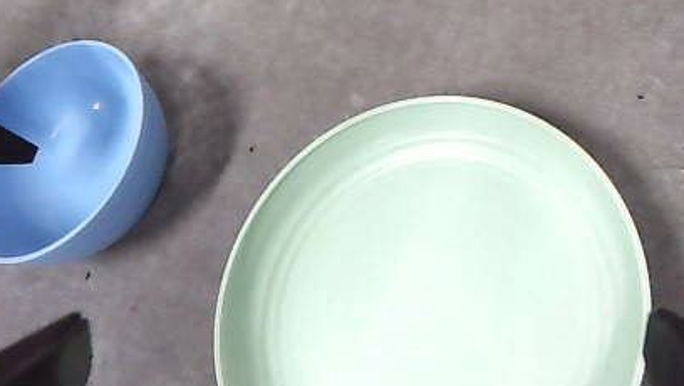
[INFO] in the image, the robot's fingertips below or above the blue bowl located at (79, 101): below
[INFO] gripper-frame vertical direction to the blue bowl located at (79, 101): down
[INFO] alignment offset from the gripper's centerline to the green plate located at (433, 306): right: 1 inch / down: 5 inches
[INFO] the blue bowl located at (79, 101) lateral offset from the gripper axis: left: 7 inches
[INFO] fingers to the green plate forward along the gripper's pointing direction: 8 inches
